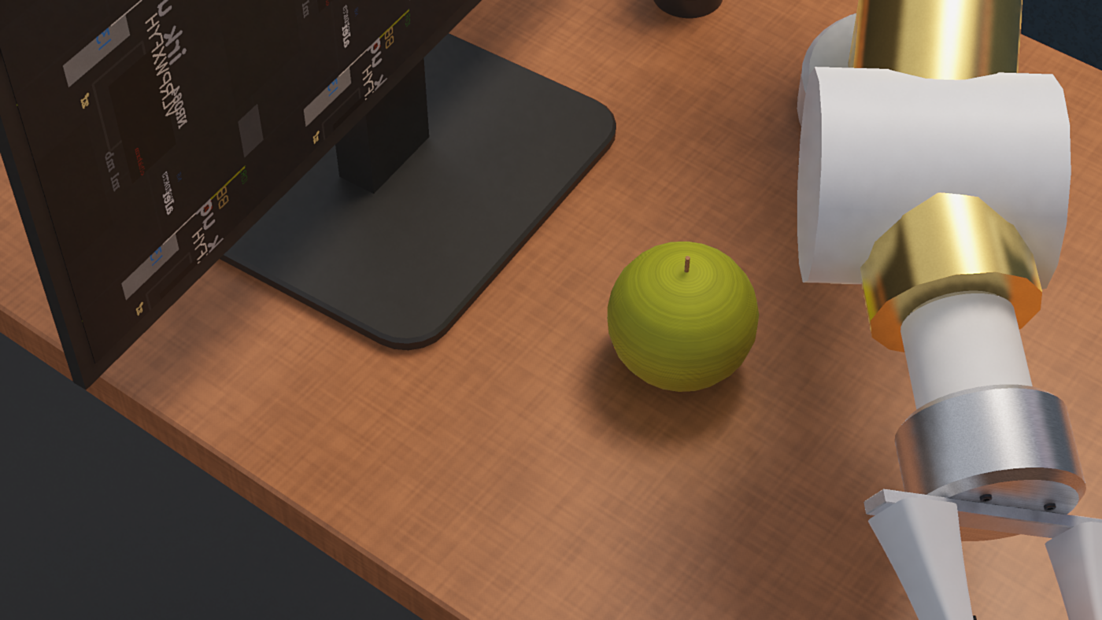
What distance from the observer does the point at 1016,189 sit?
31.74 inches

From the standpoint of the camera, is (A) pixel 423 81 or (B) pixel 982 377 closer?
(B) pixel 982 377

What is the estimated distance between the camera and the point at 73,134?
2.634ft

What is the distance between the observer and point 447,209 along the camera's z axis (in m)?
1.078

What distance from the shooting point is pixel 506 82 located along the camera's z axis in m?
1.145

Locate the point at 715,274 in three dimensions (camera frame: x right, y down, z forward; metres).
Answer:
(0.084, -0.018, 0.966)

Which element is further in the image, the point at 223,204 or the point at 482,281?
the point at 482,281

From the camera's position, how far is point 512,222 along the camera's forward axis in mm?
1072

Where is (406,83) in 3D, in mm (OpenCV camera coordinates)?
(-81, -128, 1062)

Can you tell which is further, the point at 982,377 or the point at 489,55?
the point at 489,55

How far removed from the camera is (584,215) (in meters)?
1.089

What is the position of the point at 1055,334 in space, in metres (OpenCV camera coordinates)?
(0.277, 0.014, 1.033)

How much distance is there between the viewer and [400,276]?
3.431 ft

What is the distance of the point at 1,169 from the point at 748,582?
50.8 centimetres

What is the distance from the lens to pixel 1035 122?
0.810 m

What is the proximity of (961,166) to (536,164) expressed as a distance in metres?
0.349

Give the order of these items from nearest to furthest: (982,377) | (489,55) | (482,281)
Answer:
(982,377) < (482,281) < (489,55)

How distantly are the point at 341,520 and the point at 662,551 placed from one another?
0.163 m

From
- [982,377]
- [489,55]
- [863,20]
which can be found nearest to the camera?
[982,377]

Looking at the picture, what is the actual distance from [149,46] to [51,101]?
0.195ft

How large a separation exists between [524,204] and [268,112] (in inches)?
7.82

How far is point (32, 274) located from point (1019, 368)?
56.0cm

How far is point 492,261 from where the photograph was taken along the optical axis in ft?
3.455
